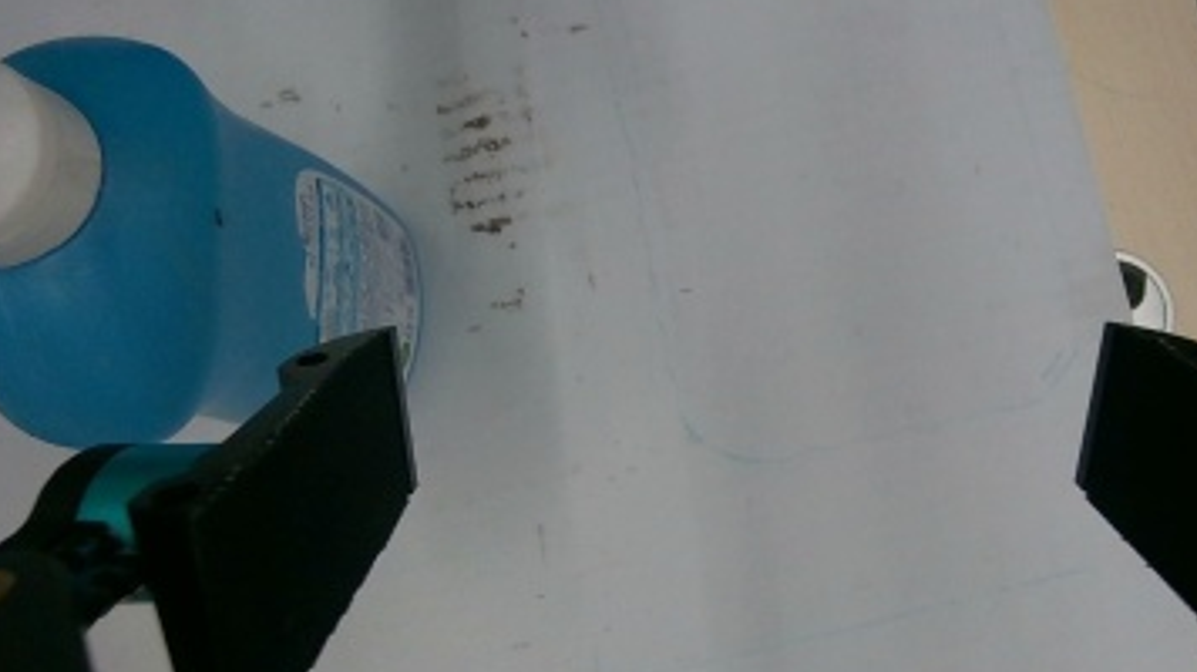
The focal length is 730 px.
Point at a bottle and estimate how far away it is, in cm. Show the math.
Location: (173, 250)
Endpoints: (186, 68), (186, 421)
Span in pixels = 421 - 68 = 353 px
Real span ≈ 7.2 cm
Depth = focal length × real span / span in pixels = 730 × 7.2 / 353 = 14.9 cm
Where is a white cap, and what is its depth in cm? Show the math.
Location: (25, 139)
Endpoints: (26, 82), (26, 260)
Span in pixels = 260 - 82 = 178 px
Real span ≈ 2.9 cm
Depth = focal length × real span / span in pixels = 730 × 2.9 / 178 = 11.9 cm
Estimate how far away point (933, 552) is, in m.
0.30
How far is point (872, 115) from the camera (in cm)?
32.3
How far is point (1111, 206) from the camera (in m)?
0.34
